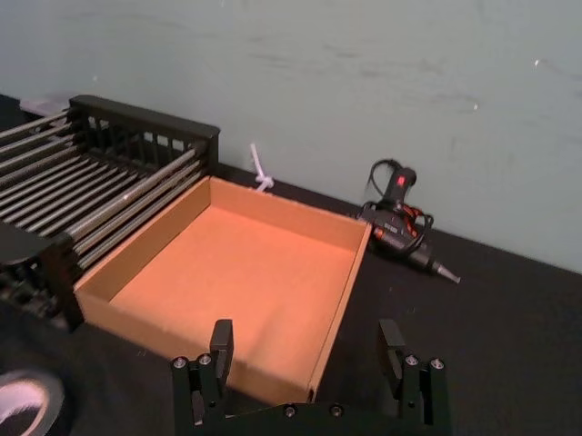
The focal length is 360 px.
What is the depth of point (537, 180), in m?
0.39
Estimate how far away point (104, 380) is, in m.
0.26
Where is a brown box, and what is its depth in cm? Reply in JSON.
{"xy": [267, 262], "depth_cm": 37.0}
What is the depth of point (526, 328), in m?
0.33
